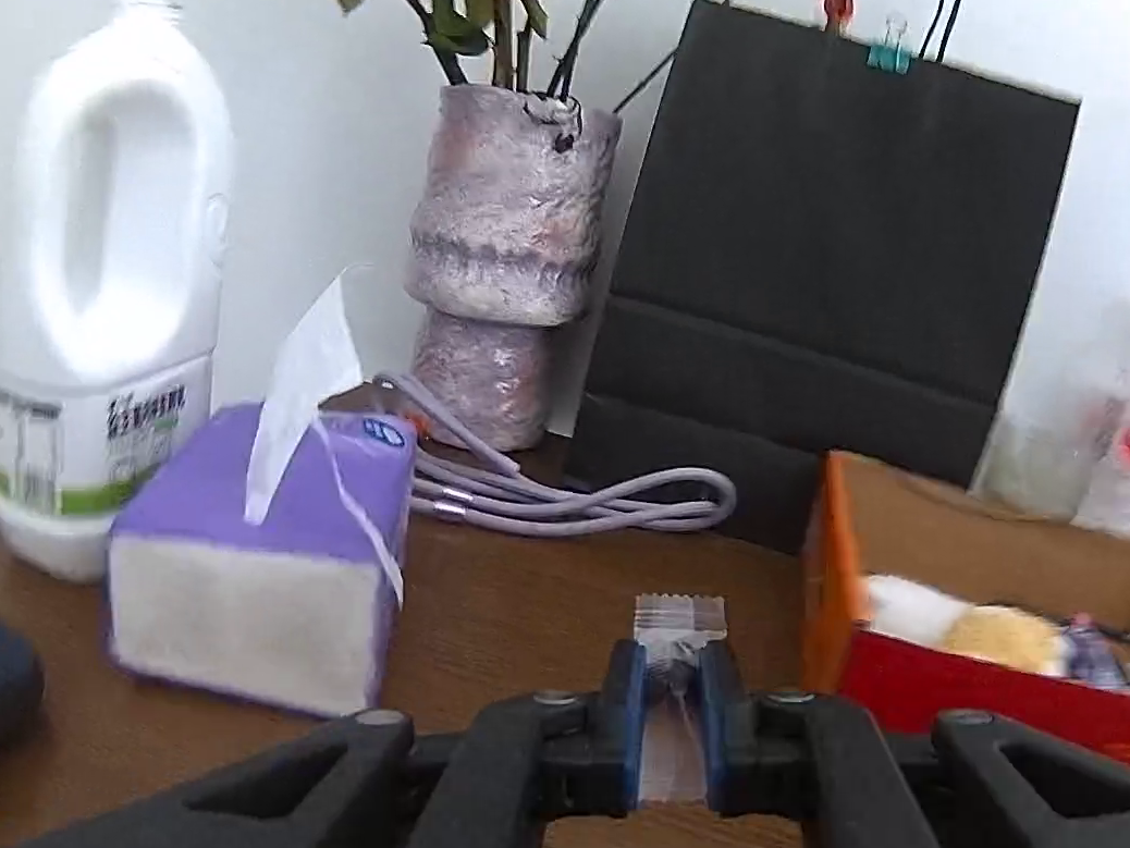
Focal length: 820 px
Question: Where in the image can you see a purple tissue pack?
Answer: (x=263, y=560)

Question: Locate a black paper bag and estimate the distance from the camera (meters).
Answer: (x=831, y=274), 0.475 m

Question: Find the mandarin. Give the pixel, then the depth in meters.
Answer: I don't see any mandarin in this image.

